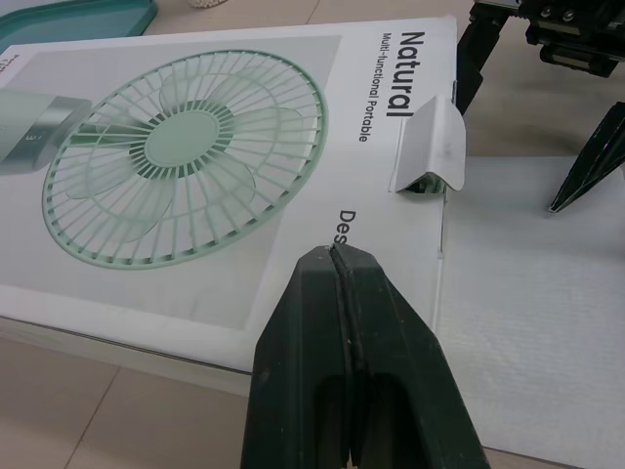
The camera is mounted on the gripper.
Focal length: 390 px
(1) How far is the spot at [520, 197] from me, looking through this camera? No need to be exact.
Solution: The distance between the lens and the spot at [520, 197] is 8 inches.
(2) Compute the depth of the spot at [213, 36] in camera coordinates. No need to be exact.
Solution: From the lens, the spot at [213, 36] is about 7 inches away.
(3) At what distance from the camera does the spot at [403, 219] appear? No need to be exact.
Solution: The depth of the spot at [403, 219] is 4 inches.
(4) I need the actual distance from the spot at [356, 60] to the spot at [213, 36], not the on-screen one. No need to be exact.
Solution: The distance of the spot at [356, 60] from the spot at [213, 36] is about 3 inches.
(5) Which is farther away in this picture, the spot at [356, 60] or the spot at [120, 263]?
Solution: Of the spot at [356, 60] and the spot at [120, 263], the one farther from the camera is the spot at [356, 60].
